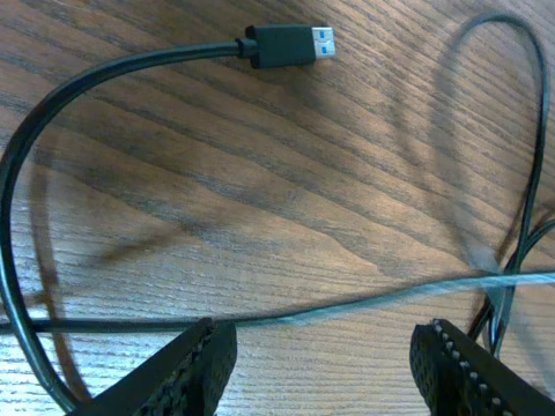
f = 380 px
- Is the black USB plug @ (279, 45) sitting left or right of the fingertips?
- Left, I think.
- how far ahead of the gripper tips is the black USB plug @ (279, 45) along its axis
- Around 8.7 centimetres to go.
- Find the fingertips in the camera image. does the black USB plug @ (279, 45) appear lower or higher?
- In the camera image, the black USB plug @ (279, 45) appears higher than the fingertips.
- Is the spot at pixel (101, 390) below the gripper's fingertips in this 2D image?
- Yes.
